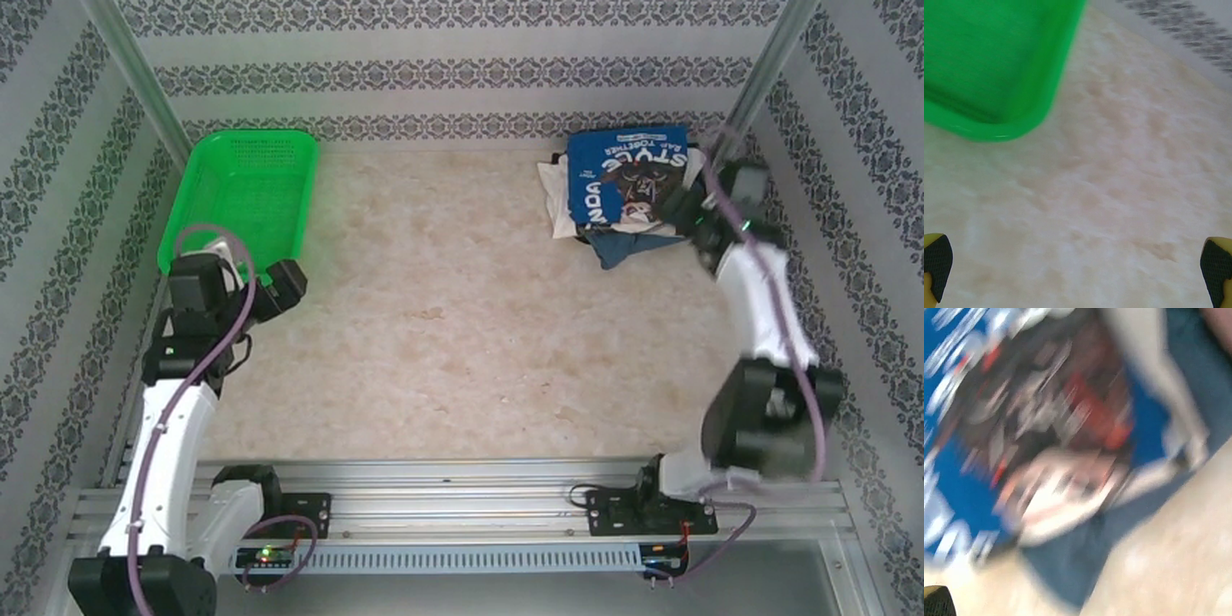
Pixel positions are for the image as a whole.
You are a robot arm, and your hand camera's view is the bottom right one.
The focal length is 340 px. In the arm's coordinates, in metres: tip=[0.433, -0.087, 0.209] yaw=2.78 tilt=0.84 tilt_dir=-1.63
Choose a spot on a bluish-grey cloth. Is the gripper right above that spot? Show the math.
Bluish-grey cloth: at (1074, 558)
Going straight down, the gripper lands at: (1195, 597)
Offset right in the image ≈ -0.085 m
Offset up in the image ≈ 0.030 m
Image right, in the arm's axes = (cos(yaw), sin(yaw)) = (cos(2.78), sin(2.78)) = (-0.935, 0.354)
Image up, in the arm's axes = (-sin(yaw), cos(yaw)) = (-0.354, -0.935)
Move = offset right * image right + offset up * image up = -0.085 * (-0.935, 0.354) + 0.030 * (-0.354, -0.935) = (0.069, -0.058) m
Target = tip + move = (0.433, -0.087) + (0.069, -0.058) = (0.502, -0.145) m
Length of the move = sqrt(0.069^2 + (-0.058)^2) = 0.090 m
Lined up (within 0.02 m)? 0.090 >= 0.02, so no
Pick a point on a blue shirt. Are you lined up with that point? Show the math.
Blue shirt: at (971, 438)
Going straight down, the gripper lands at: (1195, 597)
Offset right in the image ≈ -0.137 m
Offset up in the image ≈ 0.110 m
Image right, in the arm's axes = (cos(yaw), sin(yaw)) = (cos(2.78), sin(2.78)) = (-0.935, 0.354)
Image up, in the arm's axes = (-sin(yaw), cos(yaw)) = (-0.354, -0.935)
Move = offset right * image right + offset up * image up = -0.137 * (-0.935, 0.354) + 0.110 * (-0.354, -0.935) = (0.089, -0.151) m
Target = tip + move = (0.433, -0.087) + (0.089, -0.151) = (0.522, -0.238) m
Length of the move = sqrt(0.089^2 + (-0.151)^2) = 0.175 m
Lined up (within 0.02 m)? 0.175 >= 0.02, so no
